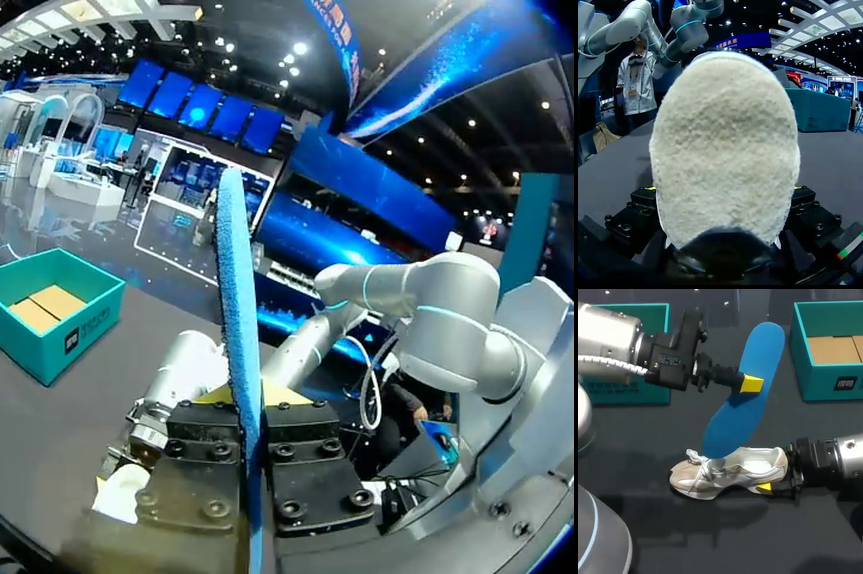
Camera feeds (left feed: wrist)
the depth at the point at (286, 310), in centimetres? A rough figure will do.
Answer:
approximately 245 cm
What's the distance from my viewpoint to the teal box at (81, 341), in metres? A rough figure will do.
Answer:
approximately 0.45 m
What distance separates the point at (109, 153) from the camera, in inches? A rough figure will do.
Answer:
approximately 177 in
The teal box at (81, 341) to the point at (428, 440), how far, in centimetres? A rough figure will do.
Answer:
approximately 130 cm
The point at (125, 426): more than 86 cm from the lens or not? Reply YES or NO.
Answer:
NO
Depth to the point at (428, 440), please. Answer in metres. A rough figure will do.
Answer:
approximately 0.83 m
